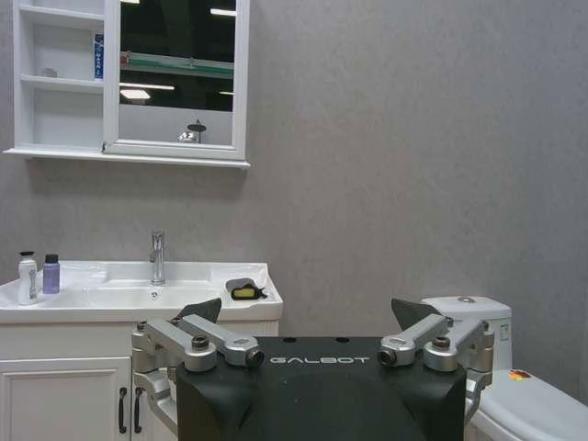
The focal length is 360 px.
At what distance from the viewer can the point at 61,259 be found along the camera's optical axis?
4.286ft

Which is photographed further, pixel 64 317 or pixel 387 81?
pixel 387 81

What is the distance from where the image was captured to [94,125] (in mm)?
1303

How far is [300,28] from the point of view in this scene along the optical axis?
1408 millimetres

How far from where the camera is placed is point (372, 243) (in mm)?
1525

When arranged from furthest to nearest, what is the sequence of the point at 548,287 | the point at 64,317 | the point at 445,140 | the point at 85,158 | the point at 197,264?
the point at 548,287 → the point at 445,140 → the point at 197,264 → the point at 85,158 → the point at 64,317

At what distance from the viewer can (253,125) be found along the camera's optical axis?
140.6 cm

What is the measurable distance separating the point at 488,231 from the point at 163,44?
1536mm

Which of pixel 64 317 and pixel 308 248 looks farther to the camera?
pixel 308 248

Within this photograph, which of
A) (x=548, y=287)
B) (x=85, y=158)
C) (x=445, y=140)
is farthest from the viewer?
(x=548, y=287)

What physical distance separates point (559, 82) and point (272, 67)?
132.6cm

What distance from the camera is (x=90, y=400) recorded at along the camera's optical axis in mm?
922

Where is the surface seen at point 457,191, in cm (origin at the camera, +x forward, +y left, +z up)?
(157.6, -73.8, 14.0)

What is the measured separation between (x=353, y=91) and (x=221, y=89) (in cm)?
53.7

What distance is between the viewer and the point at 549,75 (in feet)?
5.307

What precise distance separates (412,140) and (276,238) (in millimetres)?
718

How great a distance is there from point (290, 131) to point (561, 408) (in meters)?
1.313

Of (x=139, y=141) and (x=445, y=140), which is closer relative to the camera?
(x=139, y=141)

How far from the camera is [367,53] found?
1.464 m

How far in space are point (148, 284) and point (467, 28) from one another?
167.5cm

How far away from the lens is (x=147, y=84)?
1.247m

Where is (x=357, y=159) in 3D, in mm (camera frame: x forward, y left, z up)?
(1491, -283, 265)

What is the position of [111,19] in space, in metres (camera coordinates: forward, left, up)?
(1.188, 0.595, 0.681)
